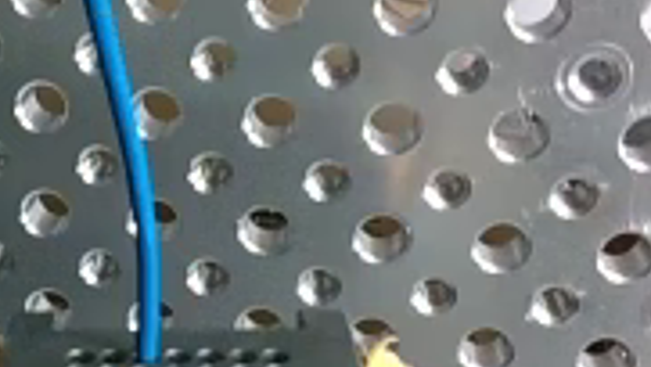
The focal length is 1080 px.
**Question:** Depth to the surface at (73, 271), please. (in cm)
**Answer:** The distance between the lens and the surface at (73, 271) is 19.6 centimeters.

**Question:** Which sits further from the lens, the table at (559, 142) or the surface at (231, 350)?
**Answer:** Of the surface at (231, 350) and the table at (559, 142), the one sitting further away is the table at (559, 142).

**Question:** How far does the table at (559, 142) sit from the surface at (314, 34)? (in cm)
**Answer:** The real-world distance between the surface at (314, 34) and the table at (559, 142) is approximately 4.4 centimeters.

